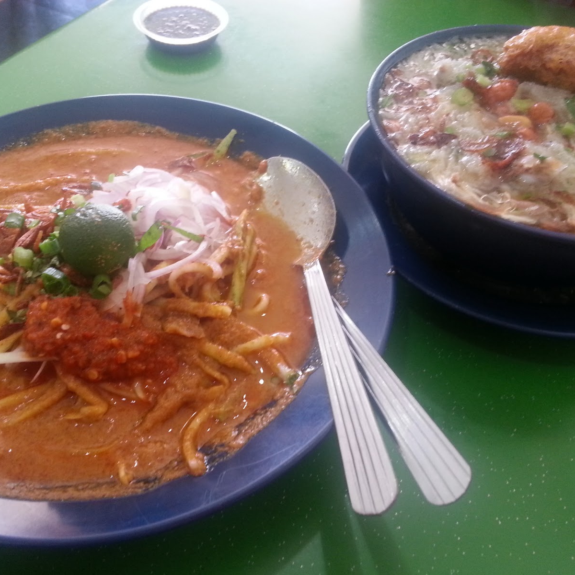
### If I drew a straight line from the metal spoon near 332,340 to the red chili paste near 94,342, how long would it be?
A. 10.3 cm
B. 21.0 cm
A

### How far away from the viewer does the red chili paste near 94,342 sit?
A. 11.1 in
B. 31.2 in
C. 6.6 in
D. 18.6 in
A

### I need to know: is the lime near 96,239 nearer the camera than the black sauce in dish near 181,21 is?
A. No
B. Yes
B

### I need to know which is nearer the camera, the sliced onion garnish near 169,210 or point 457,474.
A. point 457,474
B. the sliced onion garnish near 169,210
A

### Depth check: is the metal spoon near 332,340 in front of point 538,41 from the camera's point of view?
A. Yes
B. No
A

